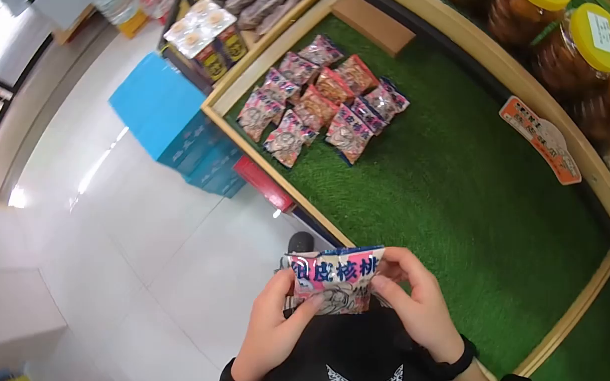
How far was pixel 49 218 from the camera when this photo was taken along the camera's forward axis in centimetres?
159.8

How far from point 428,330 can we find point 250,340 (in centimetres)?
18.8

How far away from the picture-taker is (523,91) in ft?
1.01

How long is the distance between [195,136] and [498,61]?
0.81 m

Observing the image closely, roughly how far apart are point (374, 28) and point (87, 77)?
1.97 m

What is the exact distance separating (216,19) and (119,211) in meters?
1.45

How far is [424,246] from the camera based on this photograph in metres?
0.71

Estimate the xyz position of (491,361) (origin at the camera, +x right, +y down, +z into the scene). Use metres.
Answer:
(0.530, 0.482, 0.646)

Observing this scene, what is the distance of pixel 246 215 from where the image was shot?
4.684 ft

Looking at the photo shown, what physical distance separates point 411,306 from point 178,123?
0.77m

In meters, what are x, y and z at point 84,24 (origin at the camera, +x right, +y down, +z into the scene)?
(-1.882, -1.442, 1.790)

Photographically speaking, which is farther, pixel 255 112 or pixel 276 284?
pixel 255 112

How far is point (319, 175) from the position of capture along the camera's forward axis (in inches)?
30.12

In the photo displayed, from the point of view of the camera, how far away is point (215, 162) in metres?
1.06

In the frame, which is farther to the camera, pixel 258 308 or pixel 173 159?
pixel 173 159

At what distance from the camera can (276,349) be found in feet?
0.94

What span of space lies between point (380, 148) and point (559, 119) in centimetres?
48.3

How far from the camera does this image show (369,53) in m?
0.75

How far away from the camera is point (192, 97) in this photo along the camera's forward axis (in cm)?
80.2

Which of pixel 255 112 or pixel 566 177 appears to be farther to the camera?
pixel 255 112

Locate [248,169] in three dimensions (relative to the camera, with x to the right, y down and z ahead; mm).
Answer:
(-186, -72, 995)
